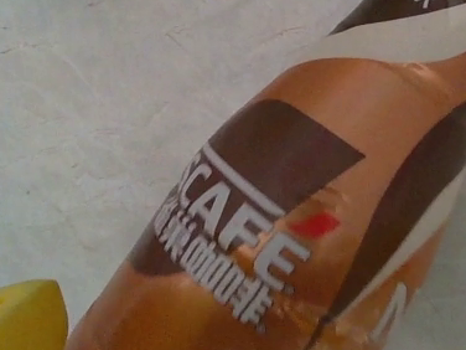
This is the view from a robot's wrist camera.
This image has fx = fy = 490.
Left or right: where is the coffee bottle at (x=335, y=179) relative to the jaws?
For the coffee bottle at (x=335, y=179), it's right.

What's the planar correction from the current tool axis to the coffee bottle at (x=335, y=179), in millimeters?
Move the gripper 11 millimeters right and 24 millimeters up.

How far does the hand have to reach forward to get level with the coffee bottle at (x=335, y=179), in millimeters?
Estimated 7 millimeters.

